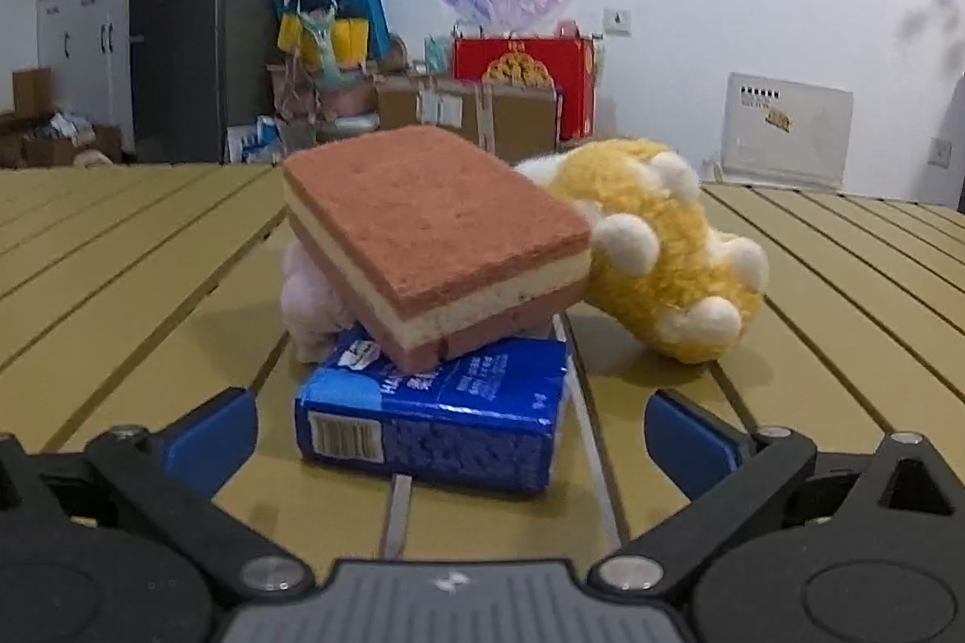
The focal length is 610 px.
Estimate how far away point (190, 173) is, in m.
0.56
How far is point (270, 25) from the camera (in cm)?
211.5
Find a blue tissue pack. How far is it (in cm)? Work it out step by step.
Pixel: (433, 418)
Edges: (296, 392), (560, 419)
Apparent size = √((560 - 296)² + (419 - 392)²) = 265 px
Physical size ≈ 7.4 cm
Depth = focal length × physical size / apparent size = 610 × 7.4 / 265 = 17.0 cm
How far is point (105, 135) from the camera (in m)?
2.50
